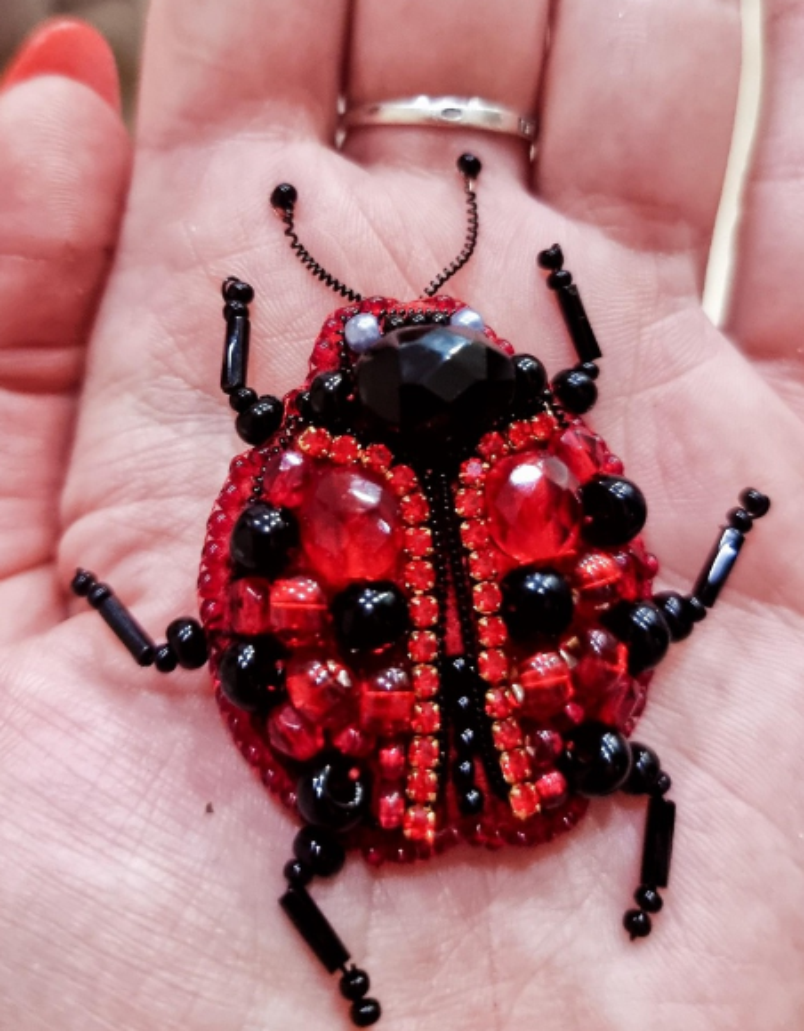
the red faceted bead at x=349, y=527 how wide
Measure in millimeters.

9

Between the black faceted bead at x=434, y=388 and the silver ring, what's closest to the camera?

black faceted bead

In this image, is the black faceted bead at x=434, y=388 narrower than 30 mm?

Yes

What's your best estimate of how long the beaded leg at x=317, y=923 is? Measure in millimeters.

18

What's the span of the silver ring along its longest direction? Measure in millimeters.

22

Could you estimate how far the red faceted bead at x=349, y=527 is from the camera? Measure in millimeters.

134

